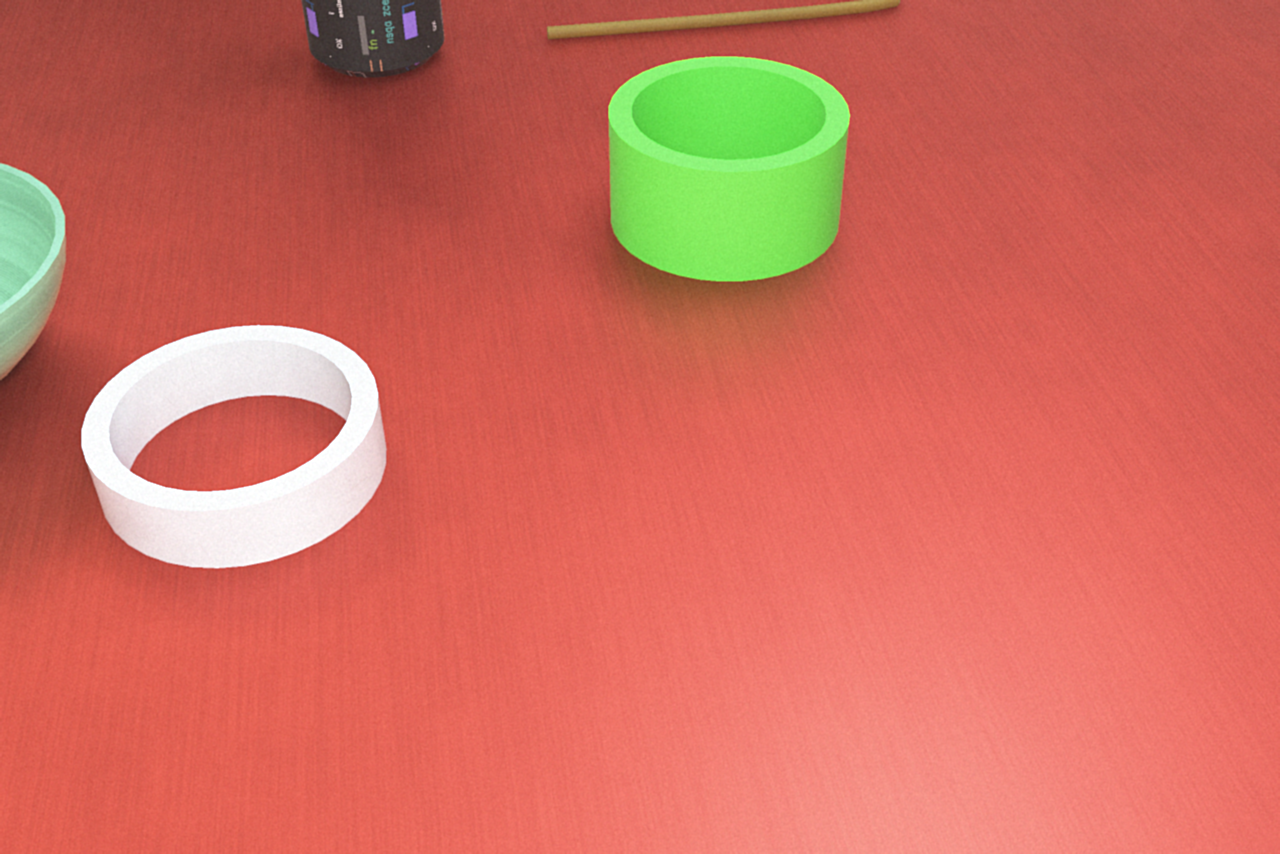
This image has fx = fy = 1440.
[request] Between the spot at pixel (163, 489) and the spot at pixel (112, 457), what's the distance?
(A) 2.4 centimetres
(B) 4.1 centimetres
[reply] A
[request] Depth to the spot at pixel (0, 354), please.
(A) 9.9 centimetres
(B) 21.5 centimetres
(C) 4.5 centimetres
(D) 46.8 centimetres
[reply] D
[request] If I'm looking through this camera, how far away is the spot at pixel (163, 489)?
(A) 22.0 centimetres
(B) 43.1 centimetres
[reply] B
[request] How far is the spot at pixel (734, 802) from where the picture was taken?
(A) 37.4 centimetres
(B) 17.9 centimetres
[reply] A
